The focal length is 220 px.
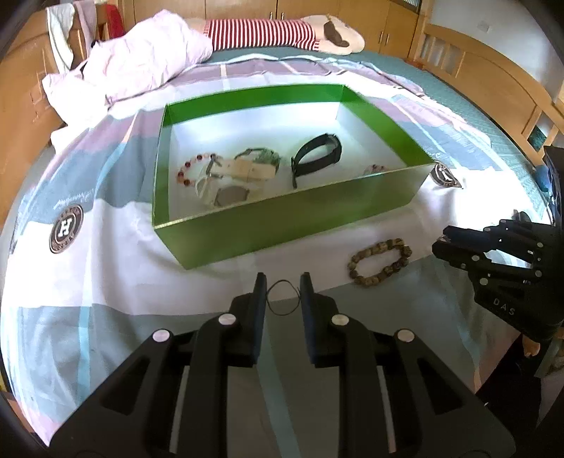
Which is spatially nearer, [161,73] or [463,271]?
[463,271]

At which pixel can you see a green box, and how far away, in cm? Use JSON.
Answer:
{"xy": [282, 226], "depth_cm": 17.4}

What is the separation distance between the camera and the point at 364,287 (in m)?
0.181

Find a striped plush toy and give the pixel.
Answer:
(268, 32)

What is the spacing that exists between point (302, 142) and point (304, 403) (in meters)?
0.302

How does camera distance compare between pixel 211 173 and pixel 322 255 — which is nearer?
pixel 211 173

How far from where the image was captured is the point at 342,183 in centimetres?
15.5

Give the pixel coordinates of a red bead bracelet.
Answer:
(192,166)

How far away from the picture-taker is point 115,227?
0.193 m

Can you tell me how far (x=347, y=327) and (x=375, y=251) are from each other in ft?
0.480

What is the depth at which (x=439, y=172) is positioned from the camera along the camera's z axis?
286 mm

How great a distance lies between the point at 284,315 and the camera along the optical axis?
0.164m

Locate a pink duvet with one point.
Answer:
(140,60)

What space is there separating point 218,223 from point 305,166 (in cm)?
14.1

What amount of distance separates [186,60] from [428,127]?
68.5 cm

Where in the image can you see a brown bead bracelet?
(379, 261)

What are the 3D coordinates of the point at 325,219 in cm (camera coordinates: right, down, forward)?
(3.9, -0.4, 19.1)

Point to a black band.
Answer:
(317, 154)

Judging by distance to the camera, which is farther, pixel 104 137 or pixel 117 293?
pixel 104 137

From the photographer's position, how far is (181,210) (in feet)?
0.700

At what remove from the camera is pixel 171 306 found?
15.8 centimetres

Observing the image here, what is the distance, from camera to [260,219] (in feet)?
0.509

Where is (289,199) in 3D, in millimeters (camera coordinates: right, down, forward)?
(6, -17, 148)
